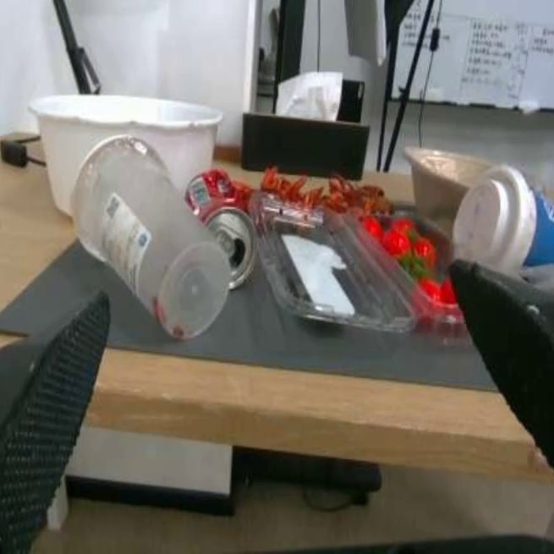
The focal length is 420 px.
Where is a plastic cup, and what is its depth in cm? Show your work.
Pixel: (134, 221)
Opposite edges: (109, 265), (189, 210)
Size in pixels = sqrt((189 - 109)**2 + (265 - 210)**2) = 97 px
Physical size ~ 6.9 cm
Depth = focal length * physical size / size in pixels = 420 * 6.9 / 97 = 29.9 cm
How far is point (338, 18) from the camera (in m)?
2.513
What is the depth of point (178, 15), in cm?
75.1
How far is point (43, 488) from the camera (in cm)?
8.3
